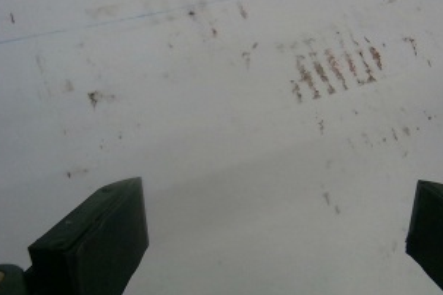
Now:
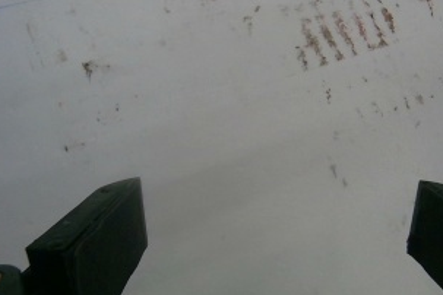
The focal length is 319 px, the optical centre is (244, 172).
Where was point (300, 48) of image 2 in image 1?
[295, 82]
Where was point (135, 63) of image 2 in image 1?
[138, 94]
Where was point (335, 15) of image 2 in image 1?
[327, 52]
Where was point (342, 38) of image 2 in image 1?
[334, 74]
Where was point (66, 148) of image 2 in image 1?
[69, 174]
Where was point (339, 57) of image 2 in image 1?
[331, 91]
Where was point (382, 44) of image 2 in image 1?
[370, 80]
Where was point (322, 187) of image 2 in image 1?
[316, 214]
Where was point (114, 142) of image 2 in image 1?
[116, 169]
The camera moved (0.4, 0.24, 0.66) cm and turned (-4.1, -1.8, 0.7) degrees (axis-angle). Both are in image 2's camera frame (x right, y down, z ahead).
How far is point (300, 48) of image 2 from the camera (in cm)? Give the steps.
Same point in image 1: (295, 82)
Lens distortion: small
Without the rotation = (295, 82) rotated by (4.1, 1.8, -0.7) degrees = (305, 56)
Disparity in y = 56 - 48 = 8 px, too small to triangulate
Estimated depth ≈ 18.6 cm
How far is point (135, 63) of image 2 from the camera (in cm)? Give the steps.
Same point in image 1: (138, 94)
Lens distortion: small
Without the rotation = (138, 94) rotated by (4.1, 1.8, -0.7) degrees = (146, 72)
Disparity in x = 146 - 135 = 11 px
Pixels from centre = 146 - 244 = -98 px
Depth = (focal length · move right - pixels from centre · move ahead) / disparity = (319 · 0.4 - (-98) · 0.66) / 11 = (127.6 - (-64.68)) / 11 = 192.28 / 11 = 17.5 cm
